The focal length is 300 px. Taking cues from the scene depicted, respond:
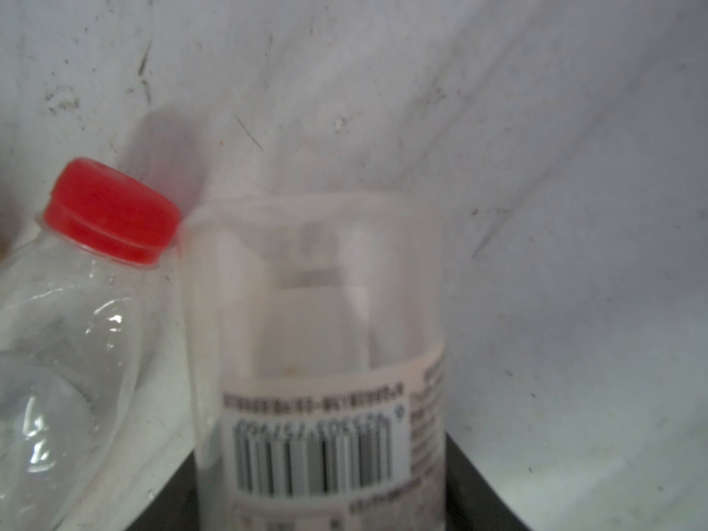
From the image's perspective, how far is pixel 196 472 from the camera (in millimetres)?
67

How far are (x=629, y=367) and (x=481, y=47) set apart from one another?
100 mm

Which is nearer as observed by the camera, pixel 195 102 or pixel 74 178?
pixel 74 178

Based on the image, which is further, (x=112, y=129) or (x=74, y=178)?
(x=112, y=129)

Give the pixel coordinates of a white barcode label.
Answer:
[316, 452]

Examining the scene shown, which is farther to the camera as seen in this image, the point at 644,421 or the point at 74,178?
the point at 644,421

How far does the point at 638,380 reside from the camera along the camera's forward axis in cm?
10.1

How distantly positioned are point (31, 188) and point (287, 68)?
0.105 metres

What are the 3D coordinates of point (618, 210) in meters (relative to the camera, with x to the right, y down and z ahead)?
(0.075, -0.015, 0.094)

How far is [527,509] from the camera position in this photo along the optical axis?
0.356ft

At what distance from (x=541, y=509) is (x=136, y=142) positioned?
18.0 cm

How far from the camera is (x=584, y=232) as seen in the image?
0.095 meters

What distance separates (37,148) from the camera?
9.7 centimetres

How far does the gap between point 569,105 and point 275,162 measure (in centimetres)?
8.8

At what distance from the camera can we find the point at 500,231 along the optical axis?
0.315ft

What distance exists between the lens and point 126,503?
117mm

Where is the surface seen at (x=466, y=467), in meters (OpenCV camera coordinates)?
(0.025, 0.043, 0.072)

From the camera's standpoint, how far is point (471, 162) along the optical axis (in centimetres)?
9.4
